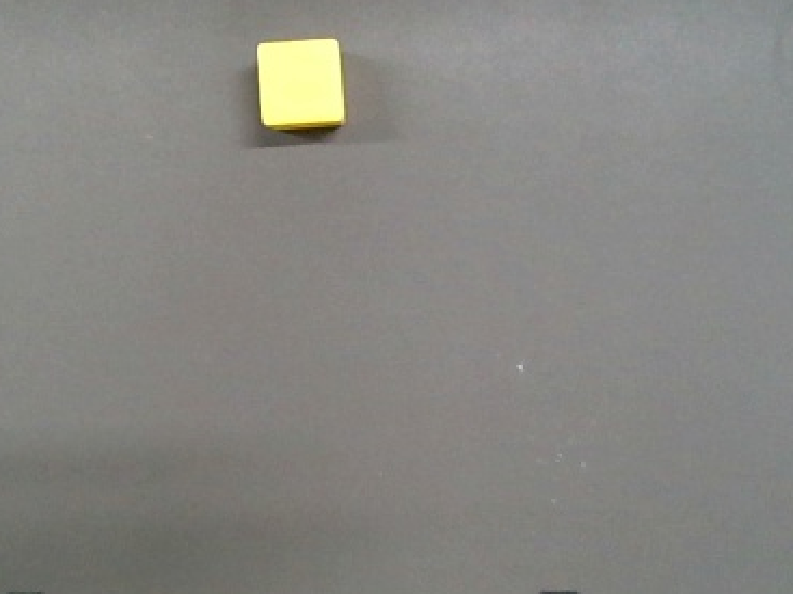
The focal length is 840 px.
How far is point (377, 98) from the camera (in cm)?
55.4
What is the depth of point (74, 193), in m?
0.571
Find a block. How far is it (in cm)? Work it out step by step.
Pixel: (299, 70)
Edge pixels: (299, 42), (304, 128)
Apparent size = √((304 - 299)² + (128 - 42)²) = 86 px
Real size ≈ 5.2 cm
Depth = focal length · real size / apparent size = 840 · 5.2 / 86 = 50.8 cm
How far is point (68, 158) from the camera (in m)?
0.567
